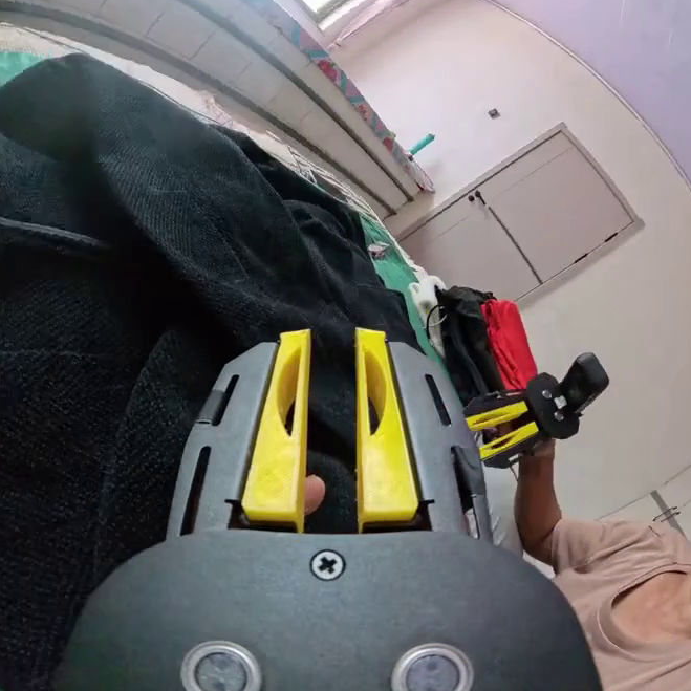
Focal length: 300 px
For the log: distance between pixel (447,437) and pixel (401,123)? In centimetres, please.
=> 320.7 centimetres
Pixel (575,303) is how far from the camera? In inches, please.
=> 73.5 inches
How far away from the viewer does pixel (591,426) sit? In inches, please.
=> 68.6 inches
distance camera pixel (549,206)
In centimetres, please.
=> 189.1 centimetres
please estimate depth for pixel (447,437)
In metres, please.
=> 0.080 metres
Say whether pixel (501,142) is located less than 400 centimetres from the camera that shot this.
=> yes
